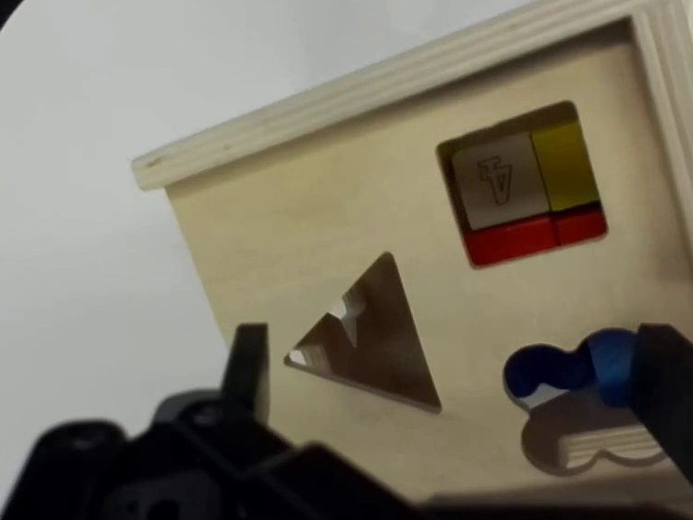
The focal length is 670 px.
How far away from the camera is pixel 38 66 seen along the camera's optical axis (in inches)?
13.55

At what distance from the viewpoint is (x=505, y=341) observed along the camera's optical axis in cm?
18.6

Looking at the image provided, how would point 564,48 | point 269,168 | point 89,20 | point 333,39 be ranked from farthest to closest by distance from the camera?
point 89,20 → point 333,39 → point 269,168 → point 564,48

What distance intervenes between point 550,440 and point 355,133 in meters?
0.107

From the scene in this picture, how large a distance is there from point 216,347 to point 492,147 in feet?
0.591

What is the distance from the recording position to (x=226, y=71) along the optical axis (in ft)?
1.040

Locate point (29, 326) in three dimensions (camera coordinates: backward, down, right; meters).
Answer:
(-0.389, 0.039, -0.187)

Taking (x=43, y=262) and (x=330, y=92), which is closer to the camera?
(x=330, y=92)

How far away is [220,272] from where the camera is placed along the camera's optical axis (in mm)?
200

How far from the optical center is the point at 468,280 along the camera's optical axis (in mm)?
185

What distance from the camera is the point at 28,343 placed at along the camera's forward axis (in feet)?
1.289

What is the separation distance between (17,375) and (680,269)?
373 mm

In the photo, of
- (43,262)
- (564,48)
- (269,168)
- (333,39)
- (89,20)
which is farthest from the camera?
(43,262)

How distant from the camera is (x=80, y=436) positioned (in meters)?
0.104

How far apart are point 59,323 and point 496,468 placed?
0.923 ft

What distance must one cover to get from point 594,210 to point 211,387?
0.219 m

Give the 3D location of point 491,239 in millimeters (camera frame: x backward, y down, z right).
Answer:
(-264, -8, 56)

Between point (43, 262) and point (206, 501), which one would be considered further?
point (43, 262)

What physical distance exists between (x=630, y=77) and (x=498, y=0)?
13.6 cm

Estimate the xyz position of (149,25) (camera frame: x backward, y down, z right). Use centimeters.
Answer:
(-32.1, -11.3, -9.5)

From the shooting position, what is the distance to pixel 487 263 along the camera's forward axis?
187mm

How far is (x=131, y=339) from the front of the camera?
36.9 cm

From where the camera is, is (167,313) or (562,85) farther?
(167,313)
